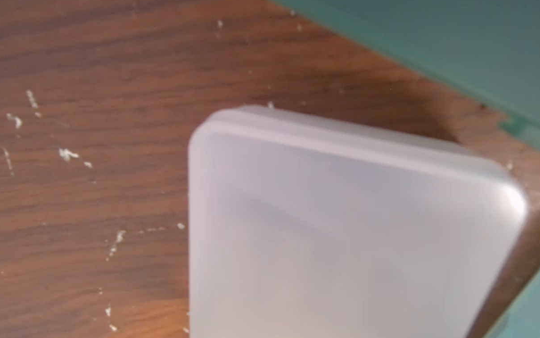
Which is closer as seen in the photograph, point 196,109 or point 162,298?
point 196,109

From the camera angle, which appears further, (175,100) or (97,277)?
(97,277)

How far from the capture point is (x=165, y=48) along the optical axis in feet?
0.269

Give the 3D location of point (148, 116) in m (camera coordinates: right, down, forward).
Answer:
(-0.035, -0.014, 0.090)

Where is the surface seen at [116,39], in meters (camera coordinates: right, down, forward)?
(-0.041, -0.032, 0.084)

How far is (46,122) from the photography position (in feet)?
0.321

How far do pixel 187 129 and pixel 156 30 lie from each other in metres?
0.025

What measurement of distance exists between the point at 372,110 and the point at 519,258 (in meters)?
0.059

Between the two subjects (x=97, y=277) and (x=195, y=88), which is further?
(x=97, y=277)

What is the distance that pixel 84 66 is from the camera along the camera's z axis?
0.291 ft

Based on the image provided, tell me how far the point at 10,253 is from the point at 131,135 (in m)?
0.077

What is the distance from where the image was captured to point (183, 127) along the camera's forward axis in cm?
8.9

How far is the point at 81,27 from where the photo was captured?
85 millimetres

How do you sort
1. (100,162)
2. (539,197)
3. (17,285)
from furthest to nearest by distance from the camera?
1. (17,285)
2. (100,162)
3. (539,197)

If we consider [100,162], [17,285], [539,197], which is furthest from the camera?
[17,285]

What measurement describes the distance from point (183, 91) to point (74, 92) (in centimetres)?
3.4

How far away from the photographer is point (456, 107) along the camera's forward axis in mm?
72

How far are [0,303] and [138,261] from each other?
3.01 inches

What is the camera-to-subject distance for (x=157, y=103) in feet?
0.289

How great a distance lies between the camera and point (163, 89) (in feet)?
0.282

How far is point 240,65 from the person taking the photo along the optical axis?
0.079 m

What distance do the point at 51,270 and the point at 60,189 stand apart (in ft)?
0.118

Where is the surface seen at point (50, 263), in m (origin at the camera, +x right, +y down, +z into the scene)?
(-0.084, 0.034, 0.119)
